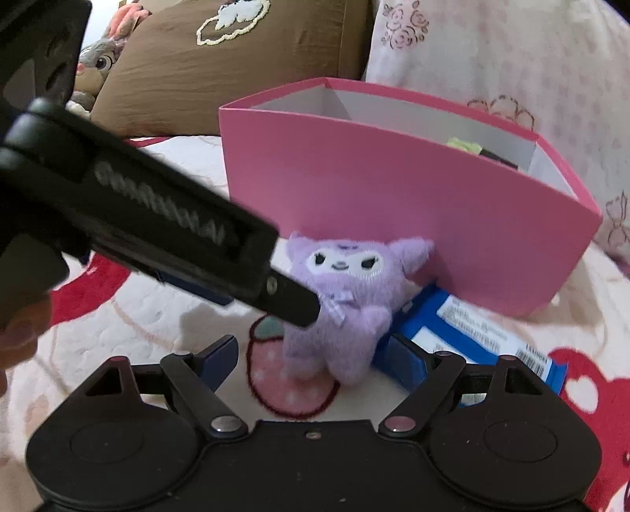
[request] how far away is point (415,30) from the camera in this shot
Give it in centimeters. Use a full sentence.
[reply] The camera sees point (415,30) at a depth of 25 centimetres.
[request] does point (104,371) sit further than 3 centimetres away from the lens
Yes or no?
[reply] Yes
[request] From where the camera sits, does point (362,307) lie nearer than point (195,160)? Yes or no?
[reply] Yes
